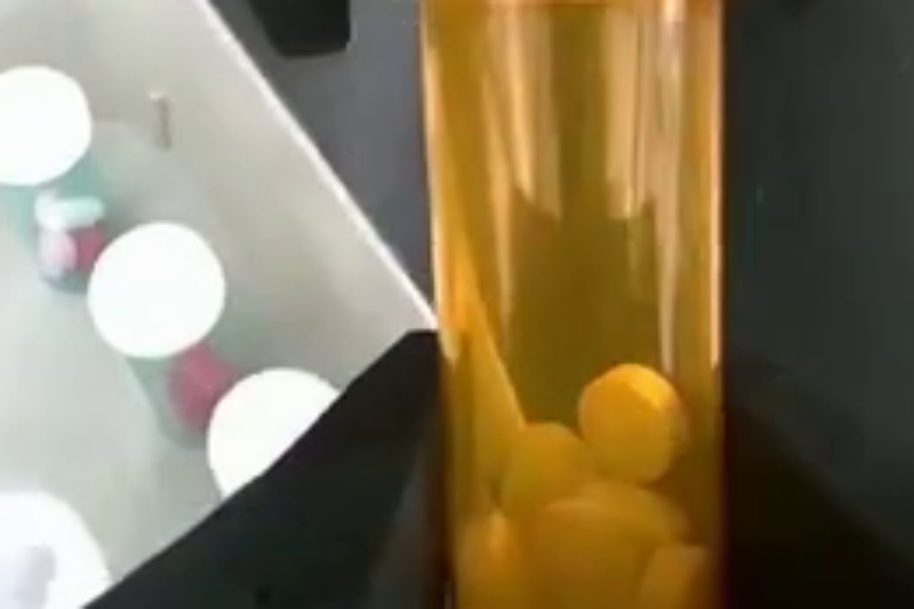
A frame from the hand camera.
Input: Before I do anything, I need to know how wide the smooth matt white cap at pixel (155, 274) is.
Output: 3 centimetres
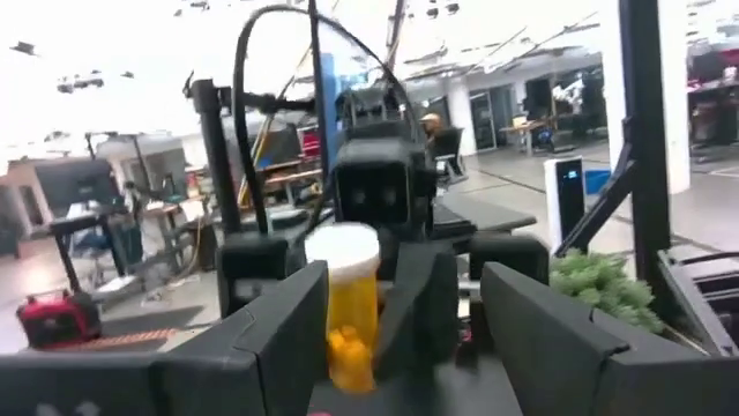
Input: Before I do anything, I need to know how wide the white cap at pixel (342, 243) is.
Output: 3 centimetres
